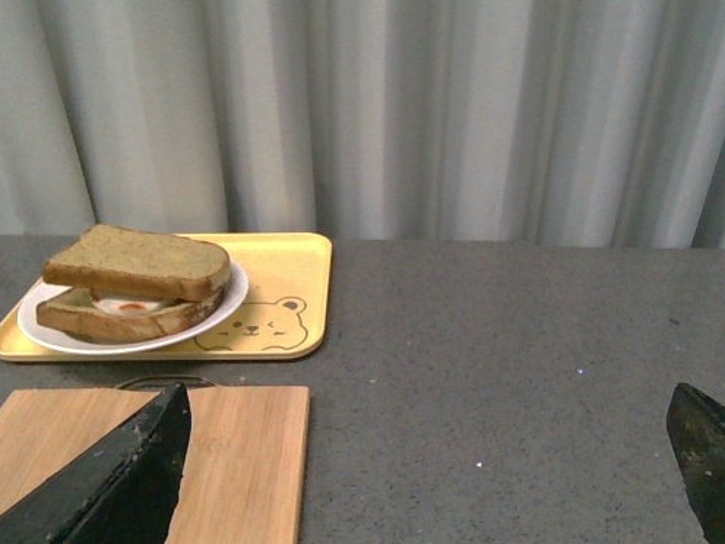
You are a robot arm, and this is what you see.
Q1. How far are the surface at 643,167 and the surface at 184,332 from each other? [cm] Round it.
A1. Roughly 57 cm.

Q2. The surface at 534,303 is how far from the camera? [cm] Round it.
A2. Roughly 61 cm.

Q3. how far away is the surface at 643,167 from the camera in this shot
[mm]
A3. I'd say 705 mm.

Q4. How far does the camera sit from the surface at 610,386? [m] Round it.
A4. Close to 0.49 m.

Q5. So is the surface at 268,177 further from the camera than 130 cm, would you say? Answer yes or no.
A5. No.

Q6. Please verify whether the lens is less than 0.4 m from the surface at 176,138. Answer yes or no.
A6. No.

